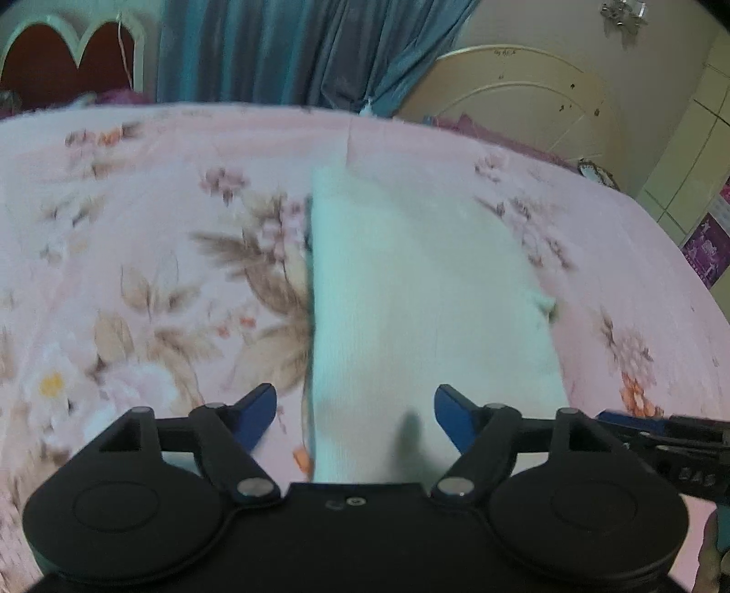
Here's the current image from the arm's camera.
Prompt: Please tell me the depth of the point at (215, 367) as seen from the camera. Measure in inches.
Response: 7.4 in

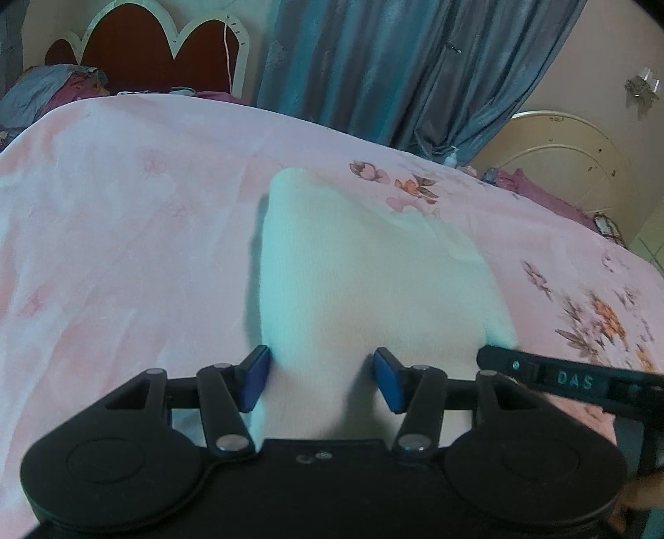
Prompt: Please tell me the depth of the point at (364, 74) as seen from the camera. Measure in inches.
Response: 48.2 in

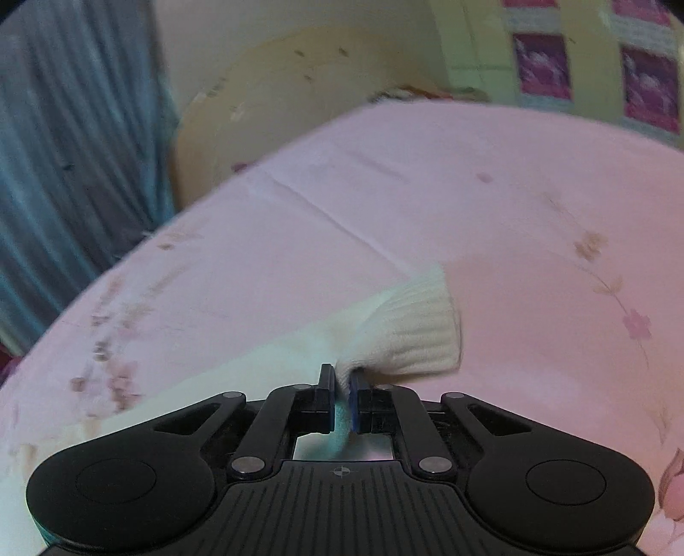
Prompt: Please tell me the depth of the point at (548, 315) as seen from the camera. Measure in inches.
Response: 6.2 in

